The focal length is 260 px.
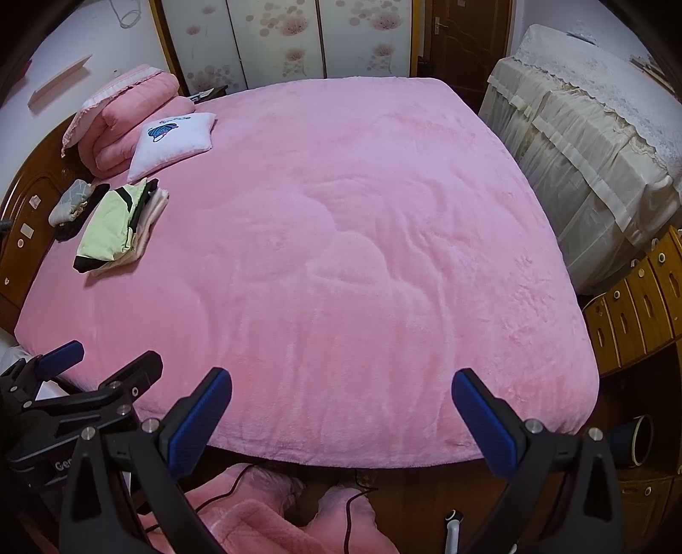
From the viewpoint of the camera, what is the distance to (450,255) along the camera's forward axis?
0.47 m

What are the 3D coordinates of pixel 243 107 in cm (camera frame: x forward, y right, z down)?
(100.3, -49.5, -93.7)

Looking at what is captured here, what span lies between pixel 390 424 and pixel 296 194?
0.53 metres

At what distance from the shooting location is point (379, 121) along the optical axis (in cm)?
76.3

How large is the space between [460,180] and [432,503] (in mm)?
1020

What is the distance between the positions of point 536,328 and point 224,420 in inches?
22.34

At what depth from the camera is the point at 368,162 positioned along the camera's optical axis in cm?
63.0

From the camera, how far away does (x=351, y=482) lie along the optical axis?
2.183 ft

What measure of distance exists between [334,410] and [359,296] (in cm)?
19.1

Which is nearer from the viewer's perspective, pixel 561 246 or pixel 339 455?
pixel 339 455

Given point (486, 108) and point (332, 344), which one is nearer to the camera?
point (332, 344)

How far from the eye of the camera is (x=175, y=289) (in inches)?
19.00

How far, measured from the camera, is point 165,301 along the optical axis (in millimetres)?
469

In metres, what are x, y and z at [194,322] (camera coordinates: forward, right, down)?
(0.442, -0.283, 0.058)

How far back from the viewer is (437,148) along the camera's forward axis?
65.2cm

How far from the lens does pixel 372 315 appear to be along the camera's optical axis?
1.391 ft

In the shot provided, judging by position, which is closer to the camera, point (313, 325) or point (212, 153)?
point (313, 325)

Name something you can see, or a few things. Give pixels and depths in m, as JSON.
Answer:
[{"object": "pink plush bedspread", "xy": [341, 264], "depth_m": 0.477}]
